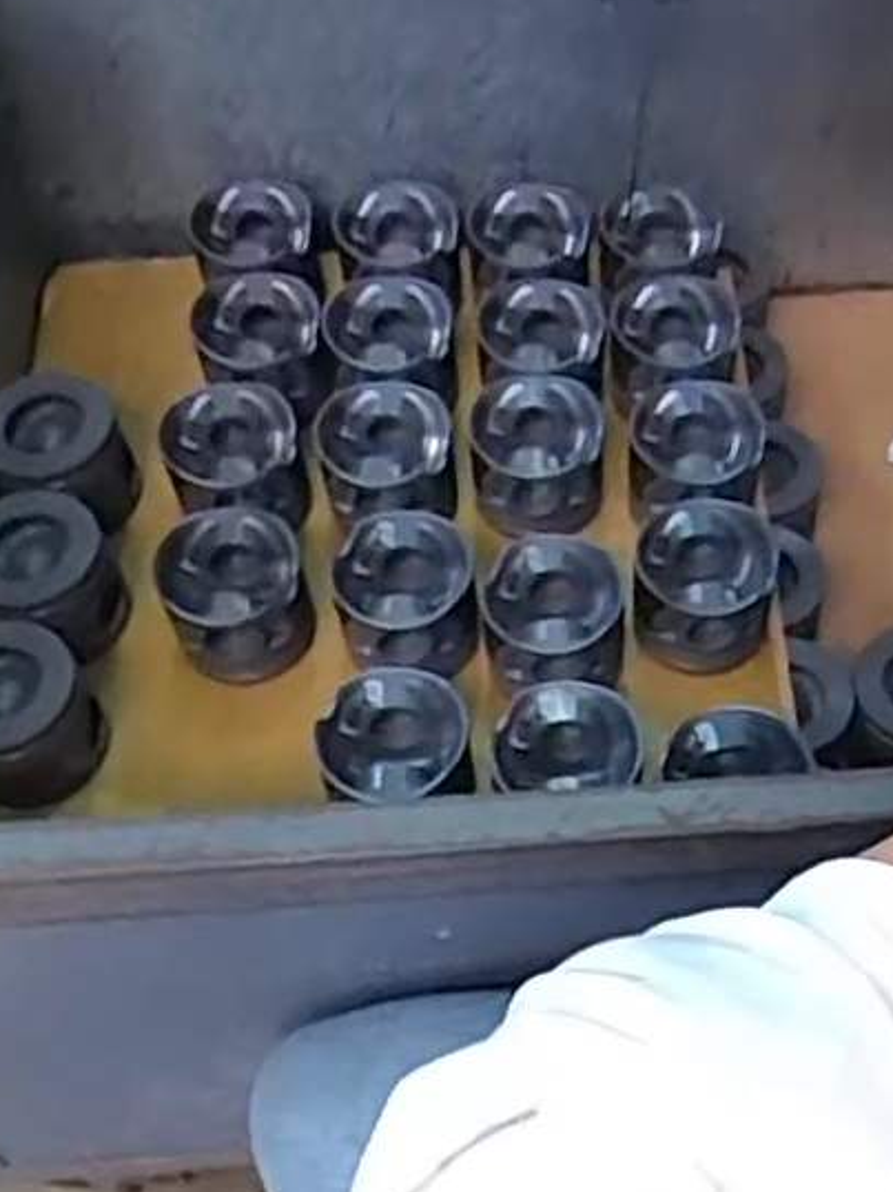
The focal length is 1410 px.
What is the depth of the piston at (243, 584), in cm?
91.1
